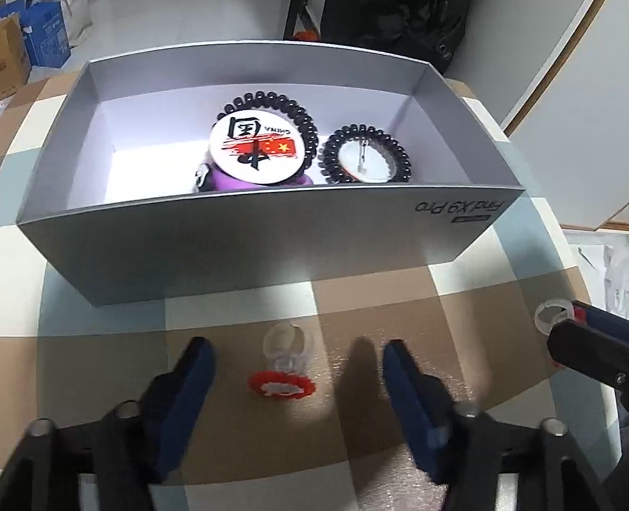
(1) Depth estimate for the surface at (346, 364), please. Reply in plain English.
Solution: The camera is 12.7 cm from the surface at (346, 364).
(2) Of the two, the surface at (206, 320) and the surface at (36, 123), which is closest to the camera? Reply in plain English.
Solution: Closer: the surface at (206, 320)
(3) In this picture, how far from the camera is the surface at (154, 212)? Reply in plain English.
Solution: Roughly 7.7 cm.
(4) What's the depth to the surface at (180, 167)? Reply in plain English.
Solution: Somewhere near 15.6 cm.
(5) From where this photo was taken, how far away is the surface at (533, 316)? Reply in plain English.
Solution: 16.0 cm or so.
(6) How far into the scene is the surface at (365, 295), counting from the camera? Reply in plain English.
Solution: It's about 14.4 cm away.
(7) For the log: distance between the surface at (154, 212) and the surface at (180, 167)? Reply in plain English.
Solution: Approximately 9.1 cm.
